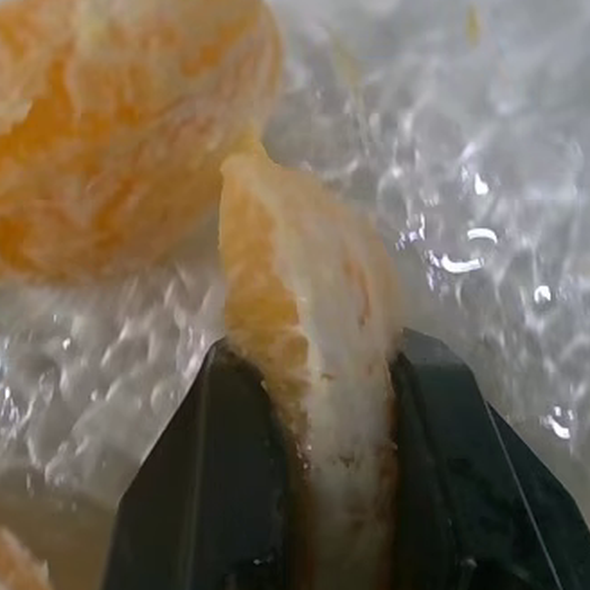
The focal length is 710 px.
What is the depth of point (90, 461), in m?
0.111
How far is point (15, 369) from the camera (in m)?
0.117
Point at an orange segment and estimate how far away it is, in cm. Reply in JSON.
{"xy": [47, 143], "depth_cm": 7.7}
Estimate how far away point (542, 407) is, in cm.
11.4
